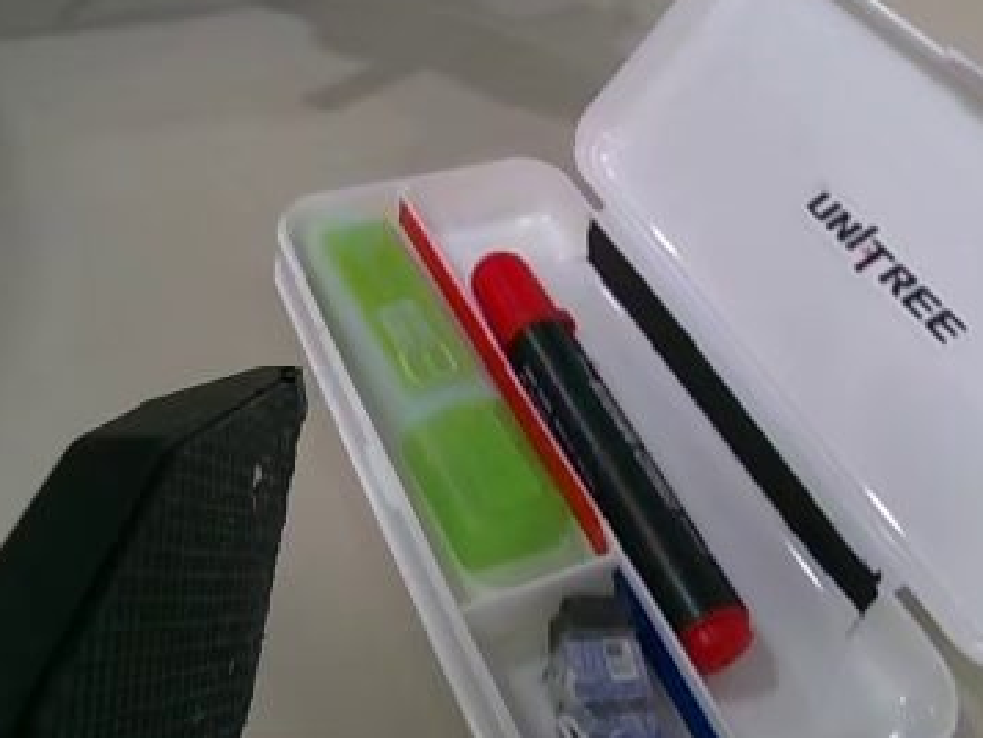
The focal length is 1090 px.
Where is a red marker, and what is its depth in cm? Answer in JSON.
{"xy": [698, 598], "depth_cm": 22.7}
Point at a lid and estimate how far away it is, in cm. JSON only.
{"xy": [857, 218], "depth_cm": 26.2}
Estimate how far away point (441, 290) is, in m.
0.295
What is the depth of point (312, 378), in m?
0.280
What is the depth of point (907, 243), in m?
0.251
